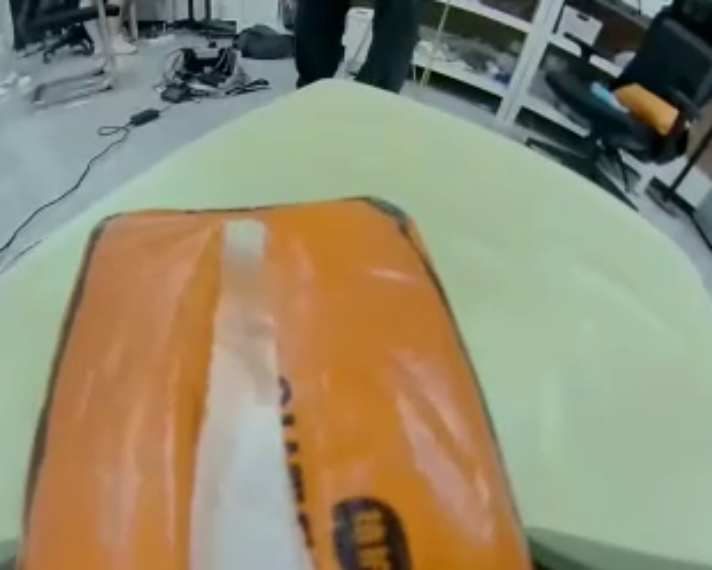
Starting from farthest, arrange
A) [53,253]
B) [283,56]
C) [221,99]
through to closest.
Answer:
[283,56] → [221,99] → [53,253]

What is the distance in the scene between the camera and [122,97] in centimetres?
139.5

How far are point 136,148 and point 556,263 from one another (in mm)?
1297

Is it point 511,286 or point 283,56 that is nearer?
point 511,286

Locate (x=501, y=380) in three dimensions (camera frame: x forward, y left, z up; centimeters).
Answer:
(15.4, -6.8, -4.1)

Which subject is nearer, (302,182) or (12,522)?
(12,522)

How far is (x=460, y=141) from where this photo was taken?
350 mm

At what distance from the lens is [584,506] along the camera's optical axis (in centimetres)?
12.0

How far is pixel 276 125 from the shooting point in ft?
0.936

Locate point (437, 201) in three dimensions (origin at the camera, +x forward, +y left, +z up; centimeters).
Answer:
(25.1, -5.7, 5.9)

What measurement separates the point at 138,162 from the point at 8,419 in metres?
1.172

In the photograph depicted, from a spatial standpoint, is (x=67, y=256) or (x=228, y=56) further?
(x=228, y=56)

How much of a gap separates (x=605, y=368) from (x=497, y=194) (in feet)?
0.525

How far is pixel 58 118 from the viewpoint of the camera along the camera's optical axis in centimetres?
120.3

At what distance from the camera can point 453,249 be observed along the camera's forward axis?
0.214m

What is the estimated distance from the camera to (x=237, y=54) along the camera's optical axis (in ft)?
5.358

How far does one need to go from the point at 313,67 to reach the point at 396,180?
42.48 inches

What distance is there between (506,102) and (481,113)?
204mm

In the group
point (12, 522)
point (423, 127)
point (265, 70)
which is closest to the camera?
point (12, 522)

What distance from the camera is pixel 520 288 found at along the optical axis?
20.6 centimetres

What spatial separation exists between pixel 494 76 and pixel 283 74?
4.331ft

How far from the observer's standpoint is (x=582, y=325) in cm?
20.1

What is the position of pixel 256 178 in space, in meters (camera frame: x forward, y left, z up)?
(0.221, 0.062, 0.071)
